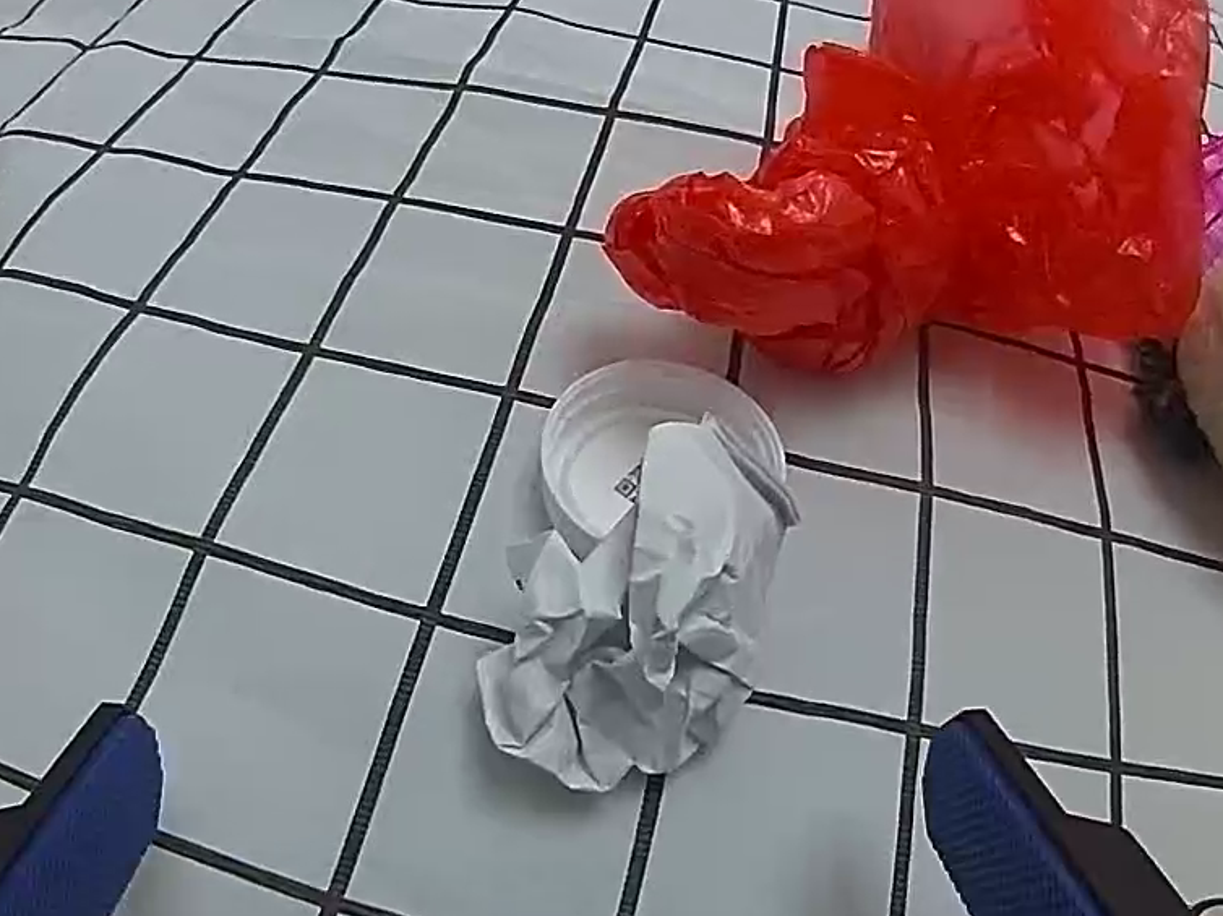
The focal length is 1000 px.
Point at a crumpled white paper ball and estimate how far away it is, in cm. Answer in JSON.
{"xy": [626, 639], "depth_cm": 12.7}
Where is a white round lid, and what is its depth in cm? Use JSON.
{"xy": [656, 440], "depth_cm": 13.3}
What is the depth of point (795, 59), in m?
0.267
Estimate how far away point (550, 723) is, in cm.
12.7
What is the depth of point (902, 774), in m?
0.140
